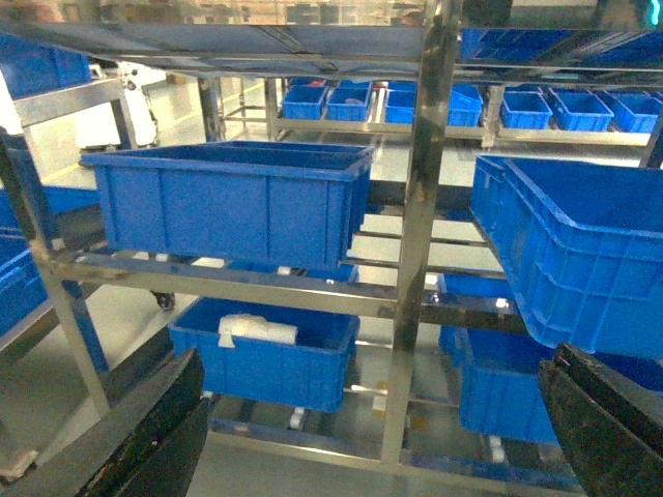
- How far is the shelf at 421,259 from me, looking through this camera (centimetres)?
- The shelf at 421,259 sits about 60.2 centimetres away.
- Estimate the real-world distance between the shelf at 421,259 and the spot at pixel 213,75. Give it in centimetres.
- Roughly 82.1 centimetres in a straight line.
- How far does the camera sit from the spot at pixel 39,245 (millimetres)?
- It's about 732 millimetres away.
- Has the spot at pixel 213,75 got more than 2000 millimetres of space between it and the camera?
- no
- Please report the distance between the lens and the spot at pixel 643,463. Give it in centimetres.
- I'd say 7.3 centimetres.
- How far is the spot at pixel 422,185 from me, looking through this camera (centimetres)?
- Looks like 54.7 centimetres.
